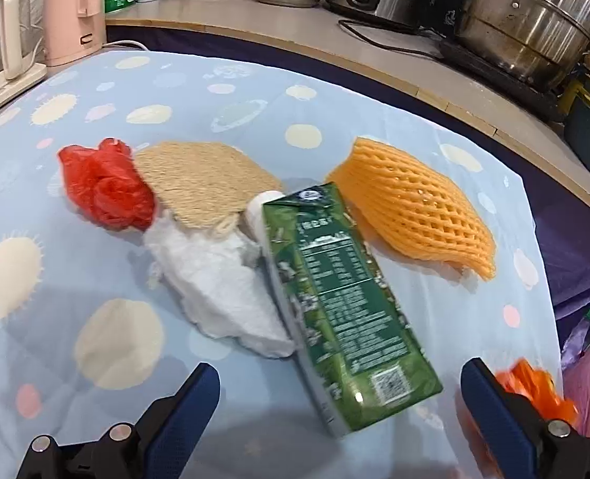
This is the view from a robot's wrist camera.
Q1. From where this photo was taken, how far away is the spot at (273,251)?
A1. 14.9 centimetres.

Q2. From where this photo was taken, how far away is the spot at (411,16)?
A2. 59.1 centimetres.

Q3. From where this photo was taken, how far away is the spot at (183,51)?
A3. 49.1 centimetres.

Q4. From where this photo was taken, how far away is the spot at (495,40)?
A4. 43.1 centimetres.

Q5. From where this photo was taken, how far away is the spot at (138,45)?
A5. 49.4 centimetres.

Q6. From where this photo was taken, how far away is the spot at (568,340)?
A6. 52.8 centimetres.

